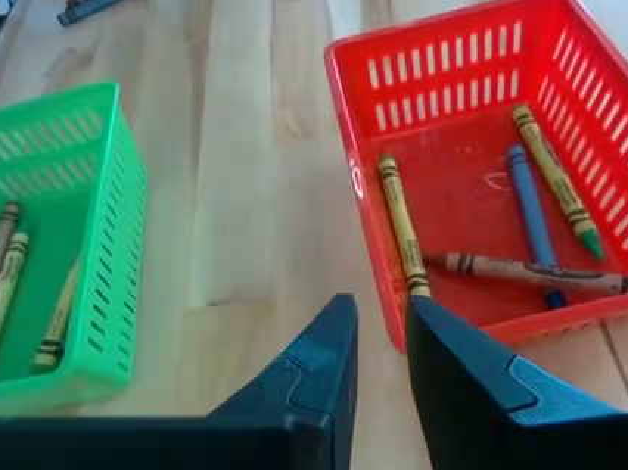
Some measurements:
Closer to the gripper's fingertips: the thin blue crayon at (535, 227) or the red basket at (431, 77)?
the thin blue crayon

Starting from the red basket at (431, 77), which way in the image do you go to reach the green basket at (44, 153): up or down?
down

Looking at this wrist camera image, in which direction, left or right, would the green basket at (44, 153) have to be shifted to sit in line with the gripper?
right

